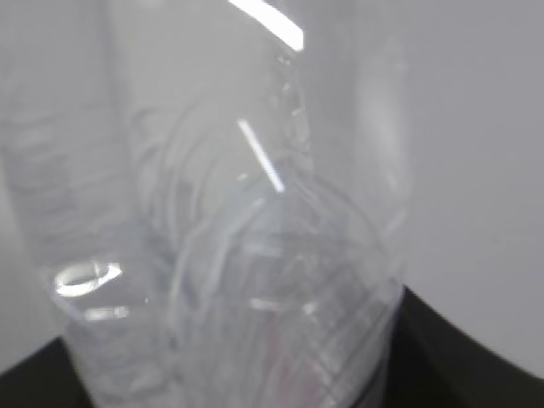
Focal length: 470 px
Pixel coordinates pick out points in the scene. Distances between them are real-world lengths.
point-to-point distance the spot at pixel (463,268)–the spot at pixel (497,131): 0.09 metres
range the spot at pixel (16,351) to the spot at pixel (443,166): 0.27 metres
greater camera distance (the spot at pixel (463,268), the spot at pixel (16,351)): The spot at pixel (463,268)
